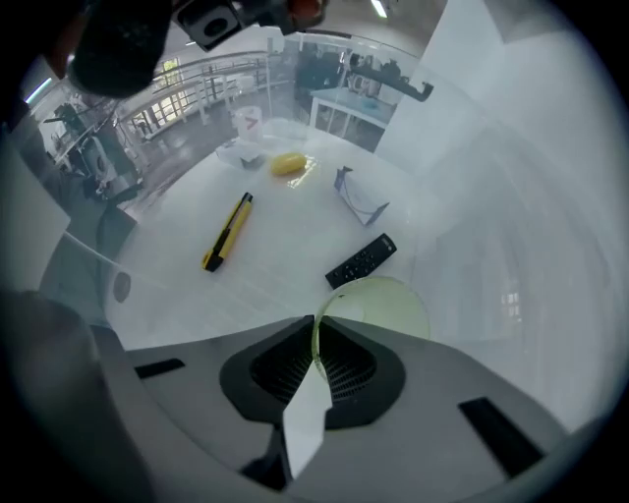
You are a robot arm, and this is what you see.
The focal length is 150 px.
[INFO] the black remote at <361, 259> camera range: 9.0 in
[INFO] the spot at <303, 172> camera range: 11.5 in
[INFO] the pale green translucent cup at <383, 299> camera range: 5.1 in
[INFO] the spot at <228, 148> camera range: 10.0 in
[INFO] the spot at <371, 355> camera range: 2.4 in
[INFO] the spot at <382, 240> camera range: 9.7 in
